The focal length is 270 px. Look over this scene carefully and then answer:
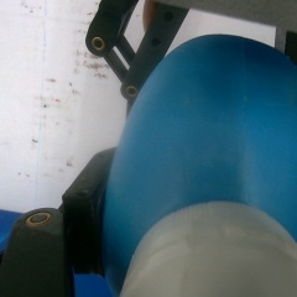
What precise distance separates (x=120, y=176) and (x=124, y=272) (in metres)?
0.027

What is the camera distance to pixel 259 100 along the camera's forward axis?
0.069 meters

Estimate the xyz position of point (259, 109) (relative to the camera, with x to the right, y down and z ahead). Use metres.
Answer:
(0.029, -0.010, 0.068)

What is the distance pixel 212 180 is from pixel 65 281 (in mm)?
38

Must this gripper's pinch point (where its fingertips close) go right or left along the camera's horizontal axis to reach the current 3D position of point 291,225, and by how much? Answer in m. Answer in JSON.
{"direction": "right", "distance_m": 0.018}

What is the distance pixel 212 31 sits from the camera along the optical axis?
0.980 ft

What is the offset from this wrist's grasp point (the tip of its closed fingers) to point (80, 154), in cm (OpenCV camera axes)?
(-10.4, -0.1, 23.6)

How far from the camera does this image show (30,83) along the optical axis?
13.09 inches

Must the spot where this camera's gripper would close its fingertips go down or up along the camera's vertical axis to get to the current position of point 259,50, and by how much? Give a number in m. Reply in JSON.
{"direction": "up", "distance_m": 0.037}

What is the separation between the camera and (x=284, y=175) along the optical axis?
66mm

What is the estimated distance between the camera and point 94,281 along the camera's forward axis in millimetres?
269

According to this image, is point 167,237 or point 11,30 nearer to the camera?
point 167,237

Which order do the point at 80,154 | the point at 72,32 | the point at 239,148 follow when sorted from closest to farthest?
the point at 239,148 → the point at 72,32 → the point at 80,154

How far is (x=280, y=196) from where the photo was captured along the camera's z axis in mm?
66

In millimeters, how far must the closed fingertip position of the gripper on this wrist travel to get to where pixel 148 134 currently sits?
45

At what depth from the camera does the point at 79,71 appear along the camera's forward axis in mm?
324

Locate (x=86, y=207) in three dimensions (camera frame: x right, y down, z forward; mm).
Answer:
(-17, 17, 77)

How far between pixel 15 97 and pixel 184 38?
0.703ft

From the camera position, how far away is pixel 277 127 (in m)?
0.068

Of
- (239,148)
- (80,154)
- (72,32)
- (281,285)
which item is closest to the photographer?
(281,285)

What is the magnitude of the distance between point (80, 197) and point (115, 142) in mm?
265

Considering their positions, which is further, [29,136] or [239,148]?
[29,136]

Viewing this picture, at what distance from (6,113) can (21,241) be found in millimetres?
321

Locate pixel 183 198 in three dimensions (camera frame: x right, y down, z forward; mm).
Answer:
(9, 12, 66)

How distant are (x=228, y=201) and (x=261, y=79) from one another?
0.113ft

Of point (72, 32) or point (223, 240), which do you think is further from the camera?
point (72, 32)

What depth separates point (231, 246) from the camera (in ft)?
0.163
